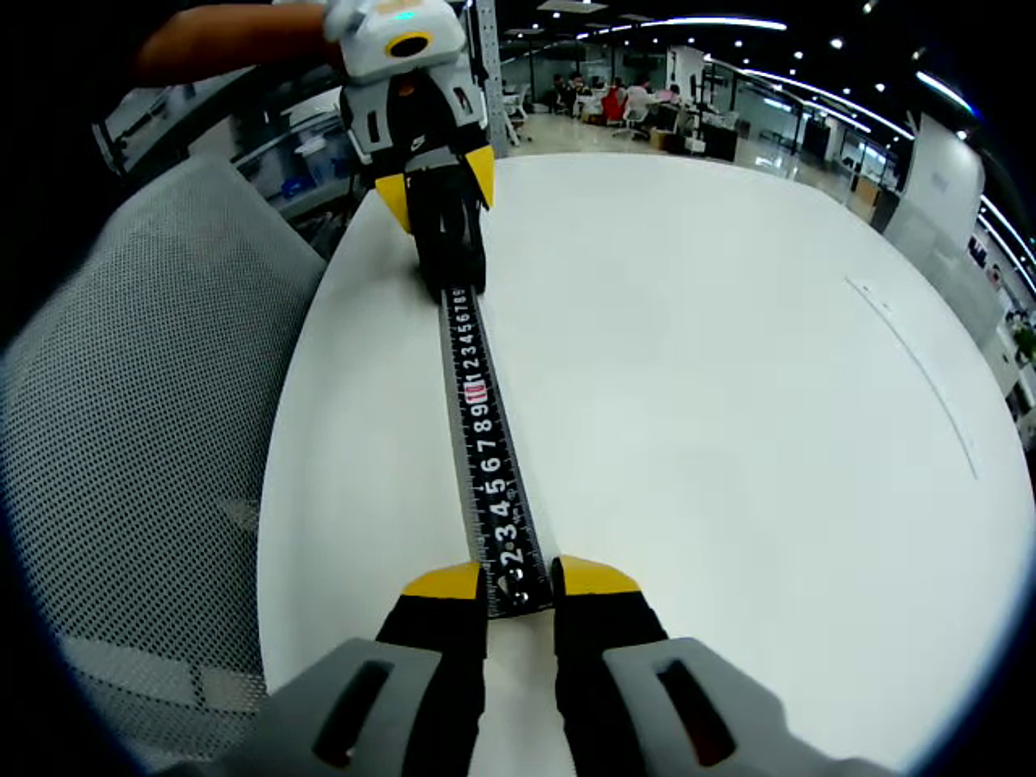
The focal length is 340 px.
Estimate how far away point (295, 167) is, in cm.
83.8
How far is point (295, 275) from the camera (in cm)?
26.7
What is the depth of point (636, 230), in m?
0.287
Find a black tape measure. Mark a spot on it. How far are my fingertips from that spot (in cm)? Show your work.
Where the fingertips would meet: pixel (533, 557), depth ≈ 12.5 cm
Black tape measure: pixel (502, 533), depth ≈ 12.1 cm
Ahead = object depth - fingertip depth = 12.1 - 12.5 = -0.4 cm
Right of the fingertips ≈ -1.2 cm
Down from the fingertips ≈ -1.2 cm
Total distance = √(ahead² + right² + down²) = √((-0.4)² + (-1.2)² + (-1.2)²) = 1.7 cm
